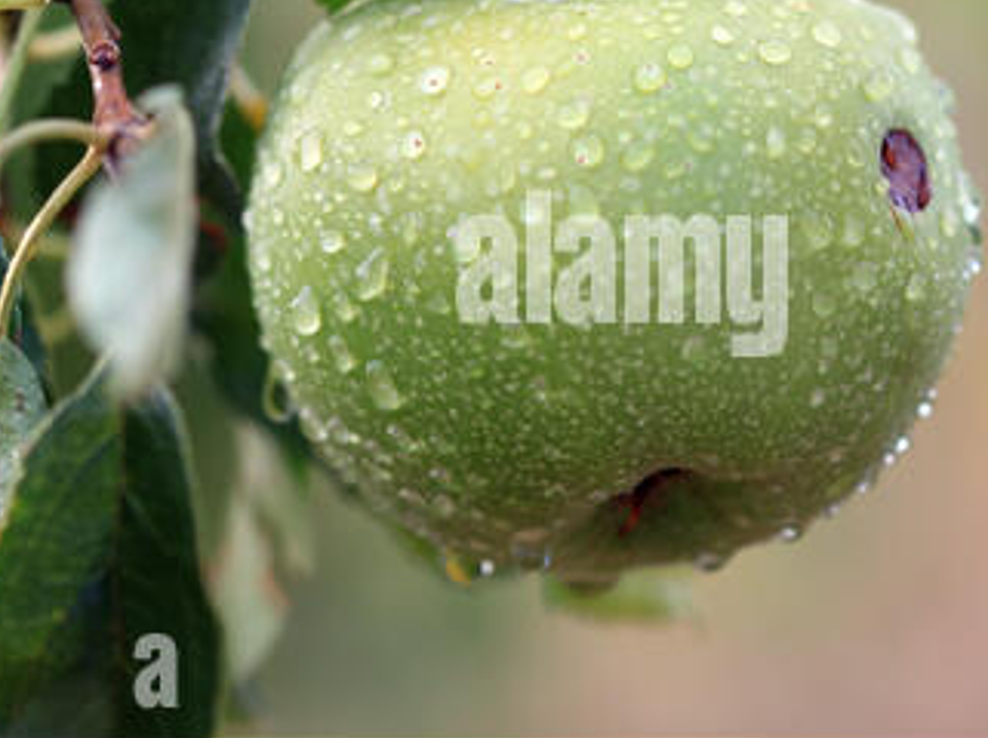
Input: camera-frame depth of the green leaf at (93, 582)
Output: Approximately 23.5 cm.
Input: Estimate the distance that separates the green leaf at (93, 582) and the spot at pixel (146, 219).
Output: Approximately 5.9 cm.
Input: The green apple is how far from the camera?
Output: Approximately 23.7 cm.
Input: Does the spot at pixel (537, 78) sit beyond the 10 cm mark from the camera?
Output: Yes.
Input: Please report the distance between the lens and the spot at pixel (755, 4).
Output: Approximately 25.3 cm.
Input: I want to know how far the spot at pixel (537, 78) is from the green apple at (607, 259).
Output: Approximately 2.2 cm.
